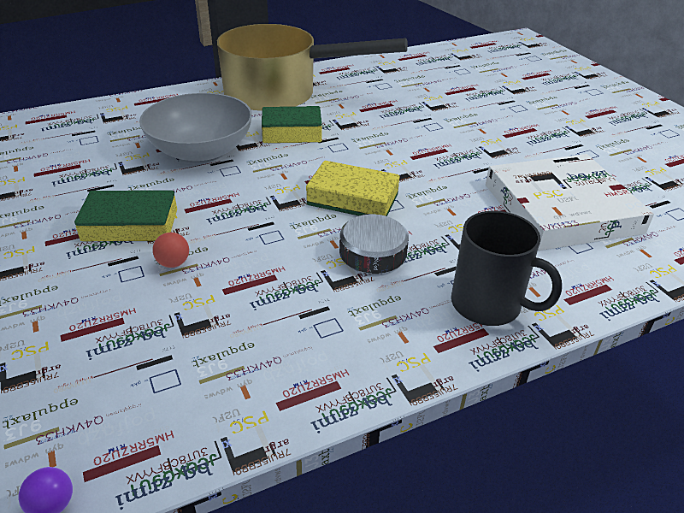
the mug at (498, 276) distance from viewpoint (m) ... 0.641
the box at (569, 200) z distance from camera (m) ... 0.824
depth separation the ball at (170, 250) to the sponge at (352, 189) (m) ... 0.112
